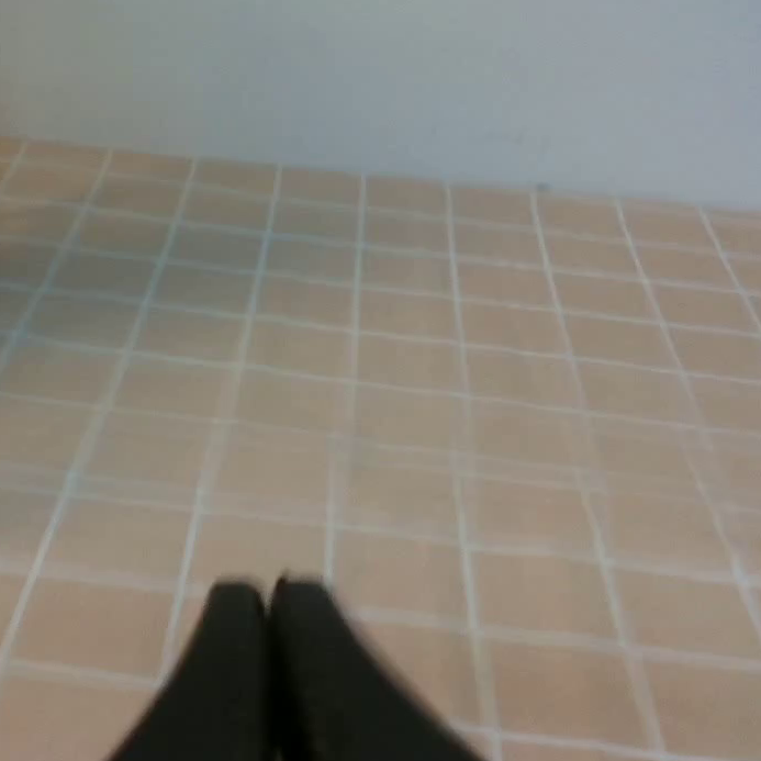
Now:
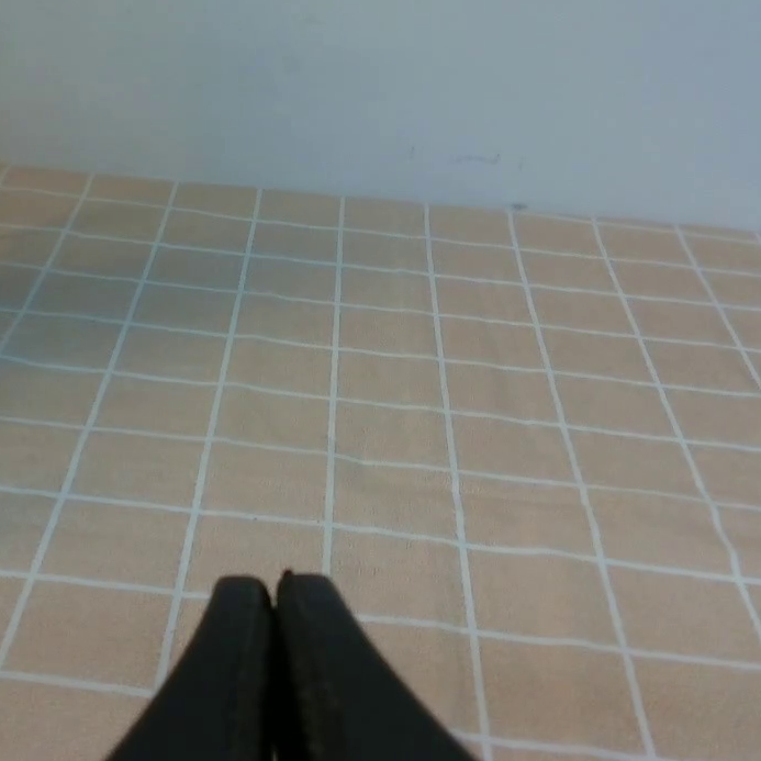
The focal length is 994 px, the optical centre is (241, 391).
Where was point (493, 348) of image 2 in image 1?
[513, 333]
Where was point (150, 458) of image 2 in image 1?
[167, 438]
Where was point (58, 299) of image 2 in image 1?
[77, 276]
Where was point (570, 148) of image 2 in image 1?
[596, 130]
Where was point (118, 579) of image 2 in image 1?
[133, 558]
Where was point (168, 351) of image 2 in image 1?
[186, 331]
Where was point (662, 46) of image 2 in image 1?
[693, 27]
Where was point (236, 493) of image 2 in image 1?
[252, 475]
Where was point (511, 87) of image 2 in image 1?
[537, 67]
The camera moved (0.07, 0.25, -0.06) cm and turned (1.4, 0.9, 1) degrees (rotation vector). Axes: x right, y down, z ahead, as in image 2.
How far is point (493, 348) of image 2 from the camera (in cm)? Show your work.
Match in image 1: (513, 333)
Lens distortion: small
Corrected for the turn = (513, 333) rotated by (-1.4, -0.9, -1) degrees = (495, 353)
Disparity in y = 353 - 348 = 5 px, too small to triangulate
Depth by eye ≈ 45.8 cm
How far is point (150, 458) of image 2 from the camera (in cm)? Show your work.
Match in image 1: (167, 438)
Lens distortion: small
Corrected for the turn = (167, 438) rotated by (-1.4, -0.9, -1) degrees = (152, 464)
Disparity in y = 464 - 458 = 6 px, too small to triangulate
Depth by eye ≈ 38.0 cm
